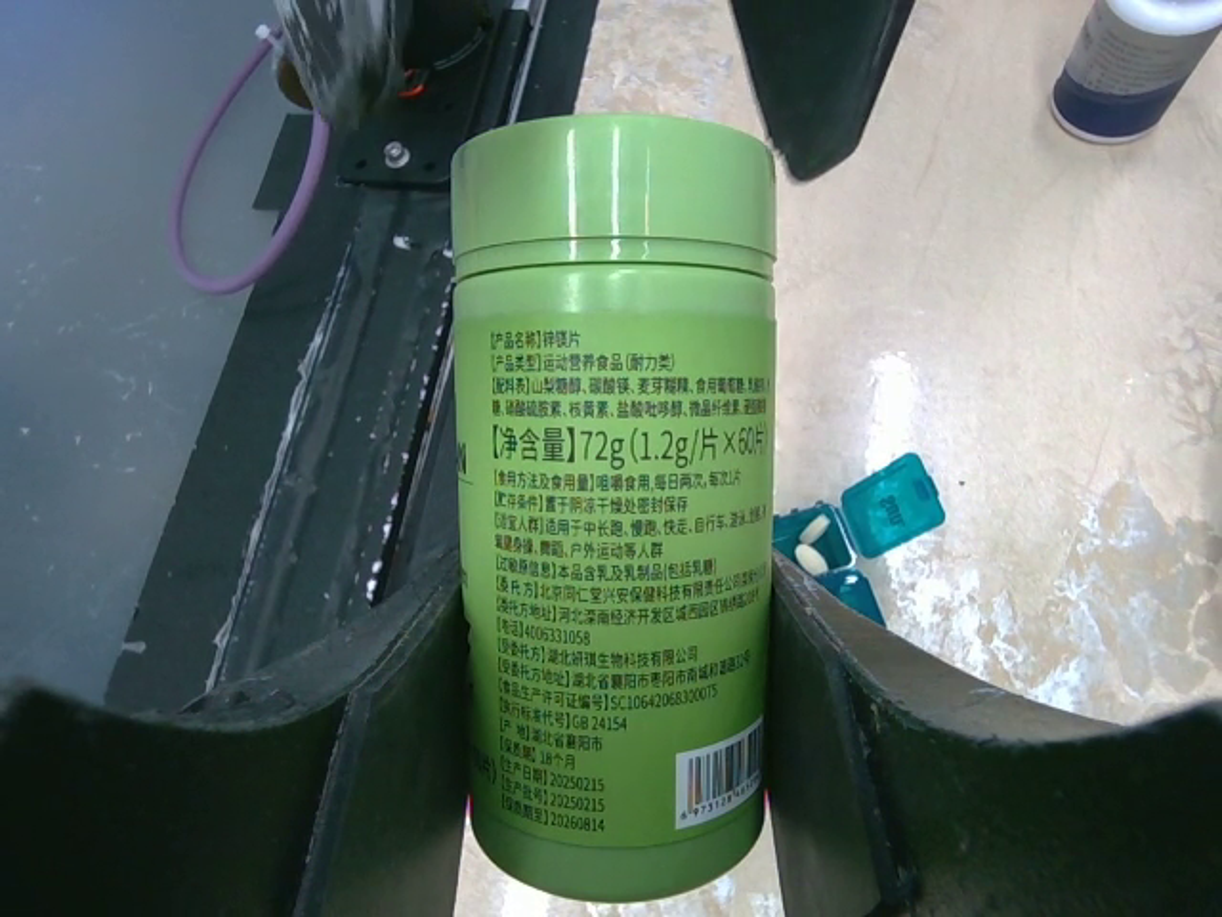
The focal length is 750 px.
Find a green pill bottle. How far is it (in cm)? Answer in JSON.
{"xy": [617, 234], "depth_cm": 9.2}
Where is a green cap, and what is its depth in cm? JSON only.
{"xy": [587, 176], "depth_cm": 9.2}
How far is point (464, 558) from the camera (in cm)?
11.2
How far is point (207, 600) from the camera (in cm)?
33.5
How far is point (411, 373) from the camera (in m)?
0.364
